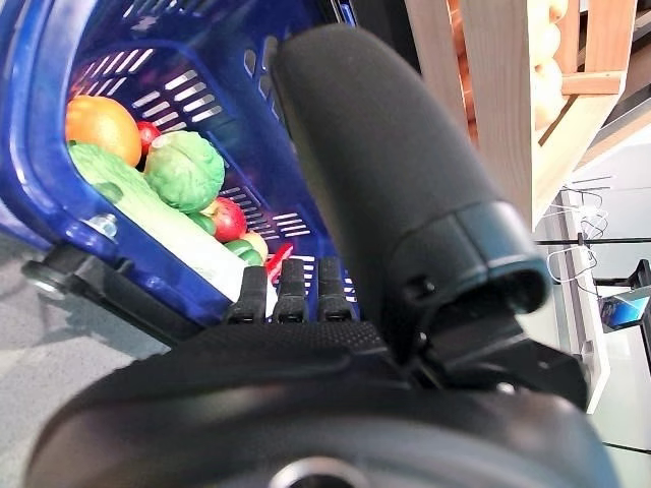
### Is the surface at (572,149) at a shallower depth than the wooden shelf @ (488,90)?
no

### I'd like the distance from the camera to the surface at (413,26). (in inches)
13.2

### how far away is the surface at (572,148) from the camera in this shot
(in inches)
18.9

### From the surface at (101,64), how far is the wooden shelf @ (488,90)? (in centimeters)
39.2

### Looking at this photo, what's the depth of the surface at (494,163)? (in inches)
15.7

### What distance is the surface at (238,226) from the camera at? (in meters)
0.454

